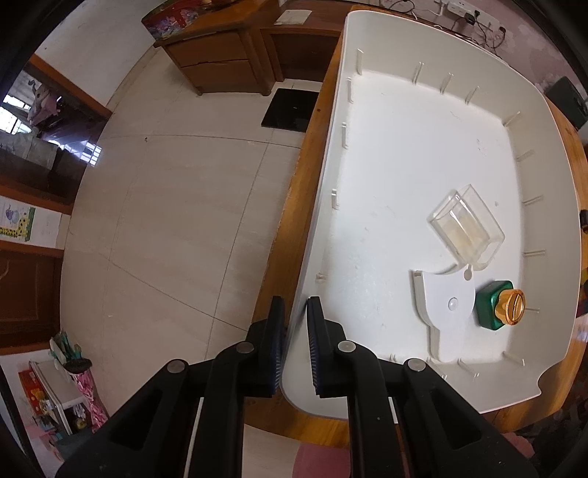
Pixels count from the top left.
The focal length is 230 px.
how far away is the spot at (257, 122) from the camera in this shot 945 mm
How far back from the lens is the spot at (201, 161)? 957 mm
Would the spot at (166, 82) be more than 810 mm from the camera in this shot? Yep
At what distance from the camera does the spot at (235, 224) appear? 894 mm
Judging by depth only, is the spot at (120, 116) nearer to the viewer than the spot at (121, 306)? Nope
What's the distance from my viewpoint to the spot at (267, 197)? 891 mm
